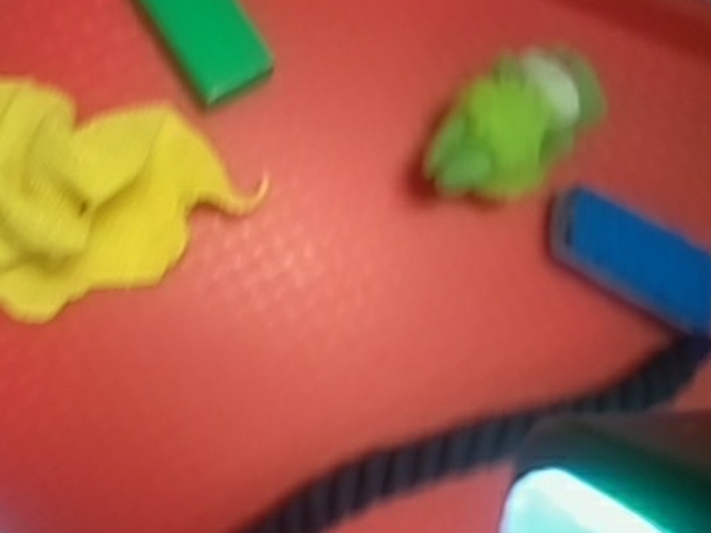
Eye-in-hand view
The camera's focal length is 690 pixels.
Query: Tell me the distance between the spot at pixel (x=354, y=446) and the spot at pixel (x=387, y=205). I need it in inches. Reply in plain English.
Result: From the spot at pixel (x=354, y=446) to the spot at pixel (x=387, y=205) it is 3.4 in.
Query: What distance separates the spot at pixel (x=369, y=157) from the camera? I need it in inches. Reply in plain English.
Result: Relative to the camera, the spot at pixel (x=369, y=157) sits at a depth of 9.9 in.
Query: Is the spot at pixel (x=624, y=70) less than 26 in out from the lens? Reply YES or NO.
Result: YES
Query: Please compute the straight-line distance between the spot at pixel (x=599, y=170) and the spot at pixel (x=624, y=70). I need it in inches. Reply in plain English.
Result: The distance separating the spot at pixel (x=599, y=170) and the spot at pixel (x=624, y=70) is roughly 1.7 in.
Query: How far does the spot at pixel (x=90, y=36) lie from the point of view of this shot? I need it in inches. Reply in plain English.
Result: The scene depth at the spot at pixel (x=90, y=36) is 9.2 in.
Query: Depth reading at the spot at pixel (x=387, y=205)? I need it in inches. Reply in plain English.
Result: The distance between the lens and the spot at pixel (x=387, y=205) is 9.9 in.
